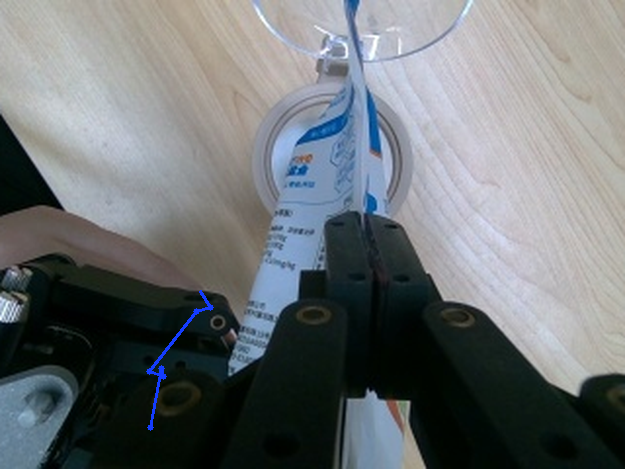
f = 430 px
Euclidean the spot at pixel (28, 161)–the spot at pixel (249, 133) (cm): 17.1
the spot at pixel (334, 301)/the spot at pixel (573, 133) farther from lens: spot at pixel (573, 133)
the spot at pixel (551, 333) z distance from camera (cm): 31.3
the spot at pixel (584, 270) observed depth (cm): 31.2
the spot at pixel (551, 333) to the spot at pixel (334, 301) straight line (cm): 29.7
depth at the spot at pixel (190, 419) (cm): 5.3
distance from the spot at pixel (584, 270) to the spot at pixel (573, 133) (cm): 10.3
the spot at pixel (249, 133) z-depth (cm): 29.5
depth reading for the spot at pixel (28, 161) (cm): 32.2
